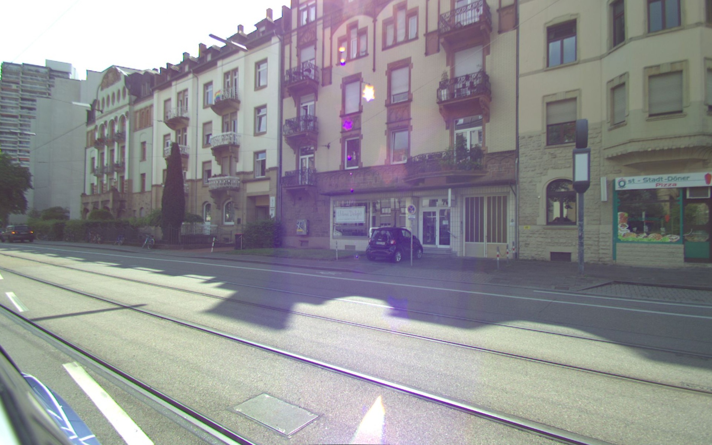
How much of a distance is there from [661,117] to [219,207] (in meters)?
28.7

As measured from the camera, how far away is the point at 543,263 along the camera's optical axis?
16.3 meters

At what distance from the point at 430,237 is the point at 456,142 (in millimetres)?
6561

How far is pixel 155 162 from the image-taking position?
3884cm

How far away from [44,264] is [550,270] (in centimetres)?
2060

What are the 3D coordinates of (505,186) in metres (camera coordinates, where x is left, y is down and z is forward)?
(-7.43, -1.62, 17.70)

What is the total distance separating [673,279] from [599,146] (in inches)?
246

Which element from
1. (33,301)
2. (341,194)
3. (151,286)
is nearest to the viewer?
(33,301)

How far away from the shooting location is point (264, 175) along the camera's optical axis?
31.1 metres

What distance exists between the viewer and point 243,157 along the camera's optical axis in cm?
2967

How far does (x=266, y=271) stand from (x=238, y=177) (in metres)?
17.4

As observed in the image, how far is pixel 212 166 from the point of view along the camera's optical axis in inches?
1296

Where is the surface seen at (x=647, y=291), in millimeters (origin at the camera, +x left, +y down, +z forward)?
(-8410, 1933, 10470)

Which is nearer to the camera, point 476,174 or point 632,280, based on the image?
point 632,280

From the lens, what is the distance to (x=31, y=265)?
1488cm

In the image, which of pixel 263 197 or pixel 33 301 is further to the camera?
pixel 263 197

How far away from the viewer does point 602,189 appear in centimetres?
1533

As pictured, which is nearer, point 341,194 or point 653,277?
point 653,277

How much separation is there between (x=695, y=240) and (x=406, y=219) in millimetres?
14560

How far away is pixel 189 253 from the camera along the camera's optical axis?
24.1 metres

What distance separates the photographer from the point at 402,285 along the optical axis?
11085 millimetres

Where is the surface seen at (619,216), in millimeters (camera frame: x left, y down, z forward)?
(-10882, -199, 14954)

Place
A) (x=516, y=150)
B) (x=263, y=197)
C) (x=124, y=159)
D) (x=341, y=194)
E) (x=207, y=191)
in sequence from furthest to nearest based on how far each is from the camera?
(x=124, y=159) → (x=207, y=191) → (x=263, y=197) → (x=341, y=194) → (x=516, y=150)
